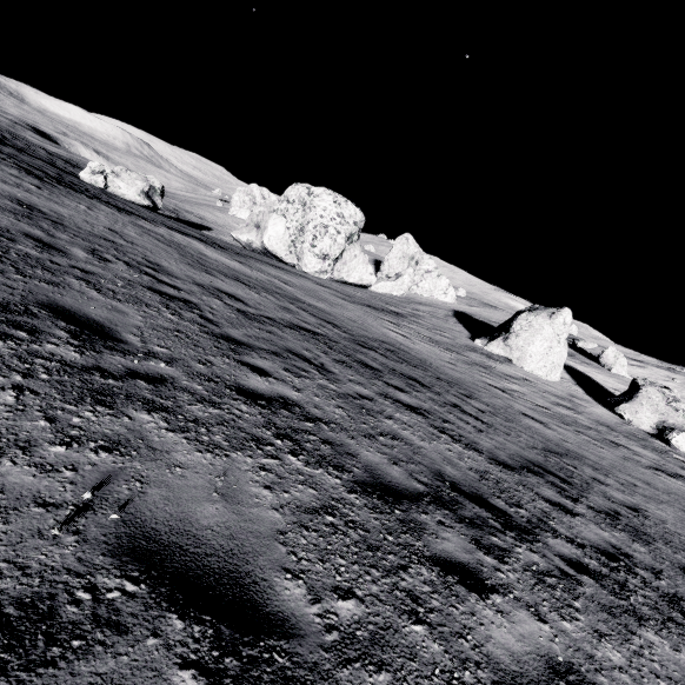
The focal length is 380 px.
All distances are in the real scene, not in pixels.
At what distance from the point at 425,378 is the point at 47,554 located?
10.9m

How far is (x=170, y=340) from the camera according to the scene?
5.79 m

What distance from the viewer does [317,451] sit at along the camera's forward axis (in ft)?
15.0

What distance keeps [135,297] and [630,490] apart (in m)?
12.9

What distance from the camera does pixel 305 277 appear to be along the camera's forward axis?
27.8 metres

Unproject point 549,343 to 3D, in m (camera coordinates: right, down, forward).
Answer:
(13.30, 0.01, 23.72)

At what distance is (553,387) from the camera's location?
22.1 meters

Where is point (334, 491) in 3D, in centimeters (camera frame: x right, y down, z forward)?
(-7, 154, 394)

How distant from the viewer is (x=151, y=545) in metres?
2.45

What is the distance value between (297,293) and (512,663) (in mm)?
15658

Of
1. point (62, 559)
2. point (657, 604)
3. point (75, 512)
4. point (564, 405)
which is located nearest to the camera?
point (62, 559)

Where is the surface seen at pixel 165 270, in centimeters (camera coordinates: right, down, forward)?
(-470, -194, 1019)

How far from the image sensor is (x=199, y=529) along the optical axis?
2.73 metres

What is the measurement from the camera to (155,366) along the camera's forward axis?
4.80m

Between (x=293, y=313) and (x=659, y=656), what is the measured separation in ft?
35.3

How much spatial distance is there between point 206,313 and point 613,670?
790 centimetres

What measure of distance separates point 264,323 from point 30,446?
6832 millimetres

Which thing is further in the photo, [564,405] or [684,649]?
[564,405]

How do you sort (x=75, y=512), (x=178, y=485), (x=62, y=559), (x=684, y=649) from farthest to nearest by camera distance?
(x=684, y=649)
(x=178, y=485)
(x=75, y=512)
(x=62, y=559)

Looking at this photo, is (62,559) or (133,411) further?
(133,411)

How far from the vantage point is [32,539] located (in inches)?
86.0

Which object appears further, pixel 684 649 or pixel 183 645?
pixel 684 649

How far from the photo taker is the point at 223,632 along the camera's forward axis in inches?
83.9
